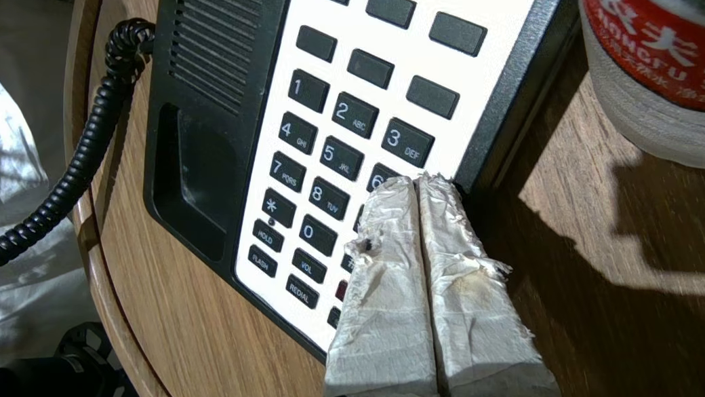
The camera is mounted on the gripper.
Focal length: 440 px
i need the depth for point (148,298)
[centimetres] Leave out the unit.

28.6

Work out how far point (197,395) is from the camera's viewpoint. [centimetres] Leave out the unit.

26.4

How far is point (108,88) from me, looking through this camera in centimetres? Leave out the unit.

26.7

What is the distance between the camera and point (539,261) in centimetres? Leave out the unit.

15.2

the depth at point (377,60) in centimetres? Leave out the unit.

12.9

Point (43,273) — depth in centimetres? Leave out the unit.

53.8

Say the depth of point (446,39). [centimetres] Leave out the unit.

11.6

How distant is point (446,39) from point (148,298) in centimetres? Leave out the unit.

25.5

